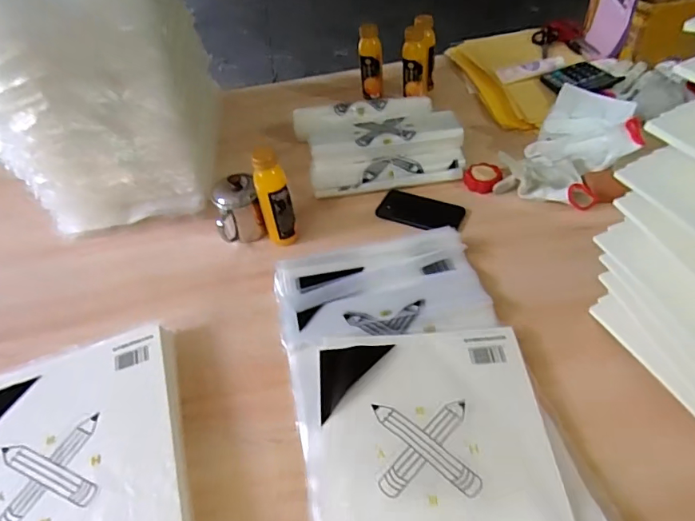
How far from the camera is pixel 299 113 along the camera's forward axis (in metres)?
1.001

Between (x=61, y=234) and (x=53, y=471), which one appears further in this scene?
(x=61, y=234)

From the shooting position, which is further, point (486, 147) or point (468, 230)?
point (486, 147)

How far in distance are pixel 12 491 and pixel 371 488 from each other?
397 mm

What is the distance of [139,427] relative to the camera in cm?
56.7

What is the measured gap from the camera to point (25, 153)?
0.760 meters

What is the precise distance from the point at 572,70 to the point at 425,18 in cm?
33.9

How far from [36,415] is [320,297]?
15.43 inches

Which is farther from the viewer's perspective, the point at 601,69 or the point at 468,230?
the point at 601,69

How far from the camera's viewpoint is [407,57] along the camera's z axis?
3.288 feet

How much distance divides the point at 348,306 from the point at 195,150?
397 millimetres

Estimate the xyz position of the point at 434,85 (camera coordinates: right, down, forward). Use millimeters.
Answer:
(204, -413, 1123)

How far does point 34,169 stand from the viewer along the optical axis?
2.579ft

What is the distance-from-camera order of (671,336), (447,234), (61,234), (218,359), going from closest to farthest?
(671,336) < (218,359) < (447,234) < (61,234)

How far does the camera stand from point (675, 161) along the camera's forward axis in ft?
1.486

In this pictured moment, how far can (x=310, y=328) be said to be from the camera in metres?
0.676

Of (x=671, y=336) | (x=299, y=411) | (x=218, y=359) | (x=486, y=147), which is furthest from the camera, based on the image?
(x=486, y=147)

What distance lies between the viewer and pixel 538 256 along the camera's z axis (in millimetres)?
755

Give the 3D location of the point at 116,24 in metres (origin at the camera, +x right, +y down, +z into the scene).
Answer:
(-0.329, -0.336, 0.678)

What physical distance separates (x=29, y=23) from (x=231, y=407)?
0.590 meters

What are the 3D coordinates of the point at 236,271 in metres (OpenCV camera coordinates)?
(-0.187, 0.018, 0.805)

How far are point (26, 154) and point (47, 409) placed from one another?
0.416 m

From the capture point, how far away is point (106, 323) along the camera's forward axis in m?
0.744
